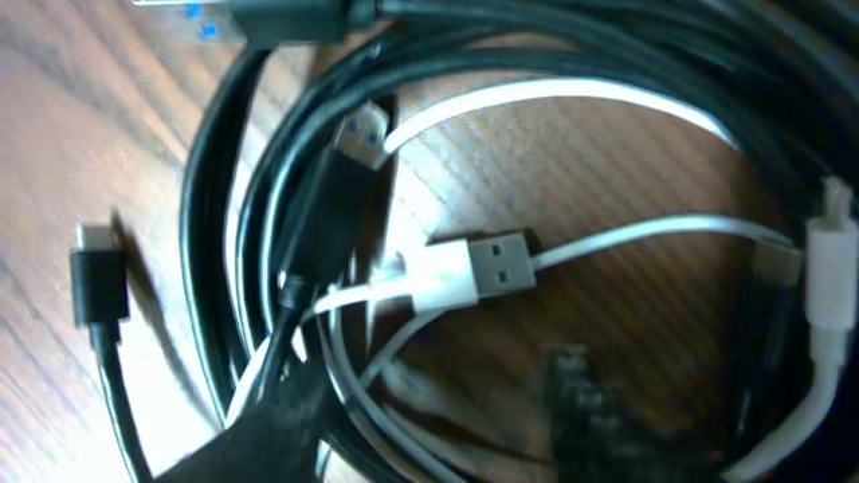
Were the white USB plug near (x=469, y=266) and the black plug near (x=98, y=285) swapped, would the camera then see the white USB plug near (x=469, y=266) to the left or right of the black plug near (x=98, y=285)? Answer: left
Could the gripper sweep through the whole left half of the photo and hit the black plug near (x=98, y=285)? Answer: yes
